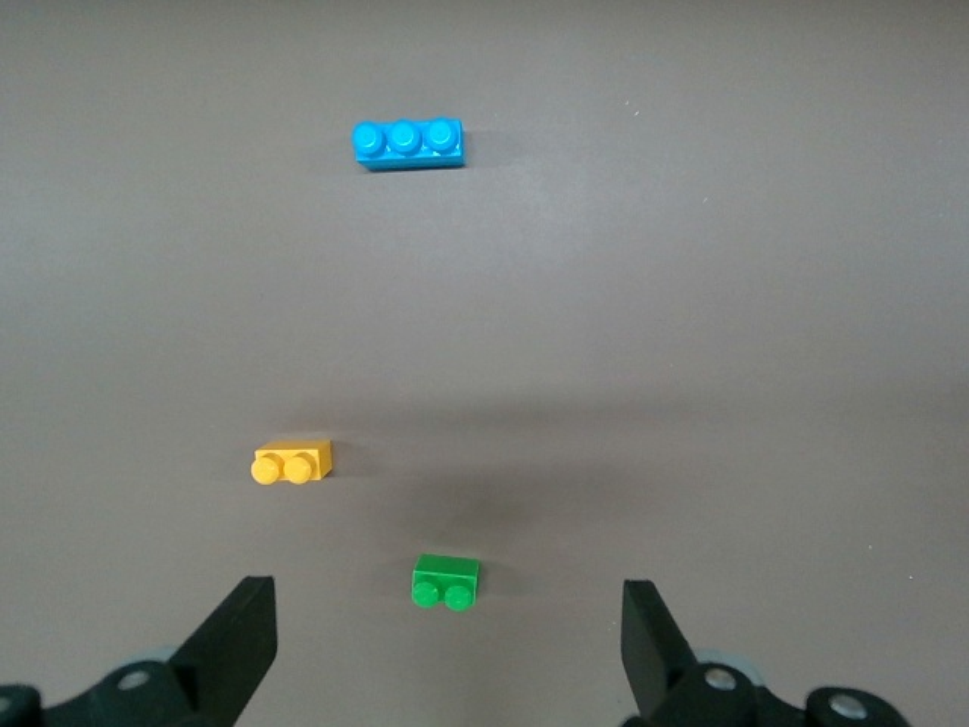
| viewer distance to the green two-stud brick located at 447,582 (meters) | 0.57 |
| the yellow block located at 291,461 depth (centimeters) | 55 |
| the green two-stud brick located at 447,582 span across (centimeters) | 6 |
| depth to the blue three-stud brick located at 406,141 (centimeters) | 50 |
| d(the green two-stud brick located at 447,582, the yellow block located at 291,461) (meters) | 0.19 |
